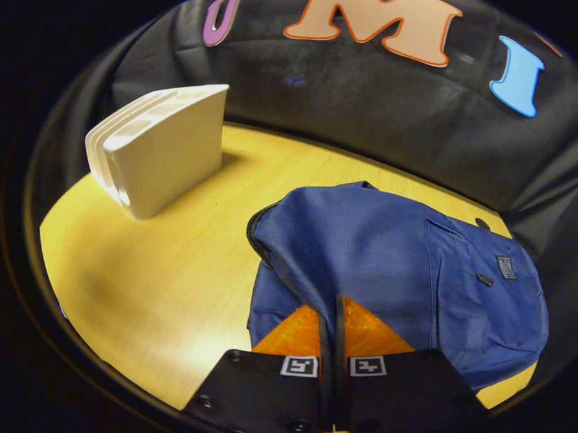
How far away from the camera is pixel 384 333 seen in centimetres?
8.3

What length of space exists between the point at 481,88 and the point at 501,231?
0.461 meters

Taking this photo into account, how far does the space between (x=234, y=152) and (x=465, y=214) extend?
22.67 inches

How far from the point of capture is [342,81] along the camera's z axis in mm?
340

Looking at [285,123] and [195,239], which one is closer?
[195,239]

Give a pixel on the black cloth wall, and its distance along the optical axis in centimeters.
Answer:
(386, 122), 37.6 centimeters

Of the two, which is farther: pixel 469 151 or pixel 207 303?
pixel 469 151

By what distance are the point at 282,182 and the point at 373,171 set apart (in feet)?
0.737

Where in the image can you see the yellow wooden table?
(149, 276)

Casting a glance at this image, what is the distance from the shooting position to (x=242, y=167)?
0.384 metres

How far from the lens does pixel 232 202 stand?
0.318 m

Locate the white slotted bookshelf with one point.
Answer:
(162,148)

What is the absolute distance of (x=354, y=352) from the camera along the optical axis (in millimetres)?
72

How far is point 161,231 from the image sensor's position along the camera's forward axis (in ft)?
0.872

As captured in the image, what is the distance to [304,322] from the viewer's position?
0.106 metres

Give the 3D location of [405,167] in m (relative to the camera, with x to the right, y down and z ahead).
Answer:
(0.289, -0.145, 0.445)

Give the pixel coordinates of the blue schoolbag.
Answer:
(399,269)

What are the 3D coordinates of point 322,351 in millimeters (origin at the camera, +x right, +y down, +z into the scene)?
(11, 72, 76)

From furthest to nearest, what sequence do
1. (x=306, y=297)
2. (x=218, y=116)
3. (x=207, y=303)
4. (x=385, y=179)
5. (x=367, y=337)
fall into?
1. (x=385, y=179)
2. (x=218, y=116)
3. (x=207, y=303)
4. (x=306, y=297)
5. (x=367, y=337)

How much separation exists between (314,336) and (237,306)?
0.461 feet

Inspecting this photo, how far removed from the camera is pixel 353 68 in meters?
0.307
